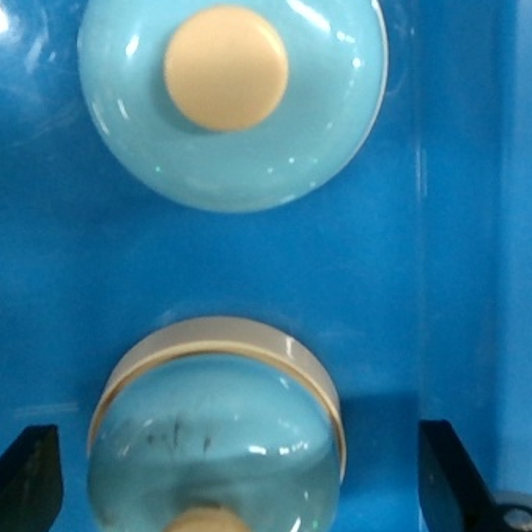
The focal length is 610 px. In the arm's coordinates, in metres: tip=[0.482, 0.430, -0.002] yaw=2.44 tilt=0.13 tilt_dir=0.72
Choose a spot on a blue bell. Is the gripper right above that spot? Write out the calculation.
Blue bell: at (216, 438)
Spot straight below the gripper: (238, 433)
Gap right in the picture ~ -0.002 m
Gap up in the picture ~ 0.021 m
Picture right, in the arm's axes = (cos(yaw), sin(yaw)) = (cos(2.44), sin(2.44)) = (-0.764, 0.645)
Picture up, in the arm's axes = (-sin(yaw), cos(yaw)) = (-0.645, -0.764)
Move = gap right * picture right + gap up * picture up = -0.002 * (-0.764, 0.645) + 0.021 * (-0.645, -0.764) = (-0.012, -0.017) m
Goal = tip + move = (0.482, 0.430) + (-0.012, -0.017) = (0.470, 0.413) m
Distance to move = sqrt((-0.012)**2 + (-0.017)**2) = 0.021 m
Lined up (within 0.02 m)? 0.021 >= 0.02, so no
